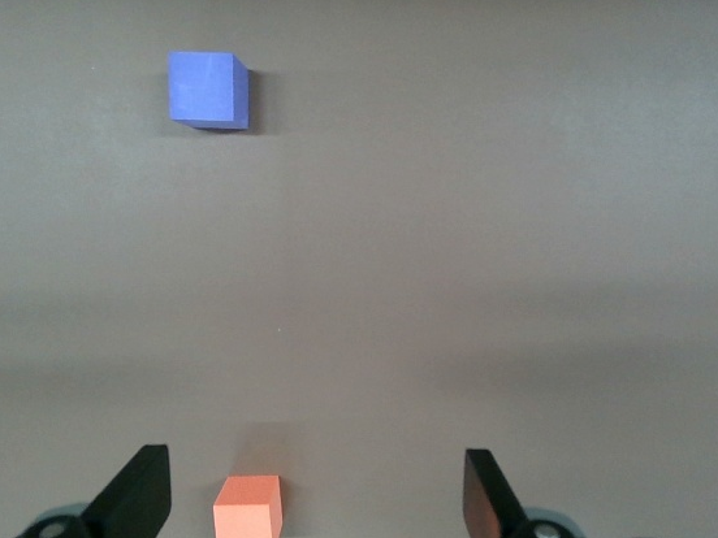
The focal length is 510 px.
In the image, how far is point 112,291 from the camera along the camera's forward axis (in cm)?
54.9

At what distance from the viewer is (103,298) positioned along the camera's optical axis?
55.0 cm

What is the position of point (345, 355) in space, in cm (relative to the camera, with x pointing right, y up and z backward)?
(-1.5, -9.6, -55.9)

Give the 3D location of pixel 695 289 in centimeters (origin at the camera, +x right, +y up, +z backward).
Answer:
(36.5, -2.2, -54.5)

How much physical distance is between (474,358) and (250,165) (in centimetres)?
32.0

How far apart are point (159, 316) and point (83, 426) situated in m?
0.164

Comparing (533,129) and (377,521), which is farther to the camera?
(377,521)

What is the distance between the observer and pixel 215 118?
1.507 feet

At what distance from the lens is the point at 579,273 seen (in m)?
0.543

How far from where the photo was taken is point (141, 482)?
12.8 centimetres

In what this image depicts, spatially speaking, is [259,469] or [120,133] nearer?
[120,133]

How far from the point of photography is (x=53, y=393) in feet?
1.861

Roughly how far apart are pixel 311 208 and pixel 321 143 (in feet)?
0.223

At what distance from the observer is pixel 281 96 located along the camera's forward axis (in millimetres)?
517

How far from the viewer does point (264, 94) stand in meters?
0.516

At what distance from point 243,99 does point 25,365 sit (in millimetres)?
390

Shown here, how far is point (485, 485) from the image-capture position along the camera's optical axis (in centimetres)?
12.4

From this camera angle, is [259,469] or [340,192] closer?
[340,192]

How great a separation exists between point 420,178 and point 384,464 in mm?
327

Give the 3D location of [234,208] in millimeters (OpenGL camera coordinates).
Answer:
(-132, 64, -535)

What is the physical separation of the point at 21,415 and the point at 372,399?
40.6 centimetres
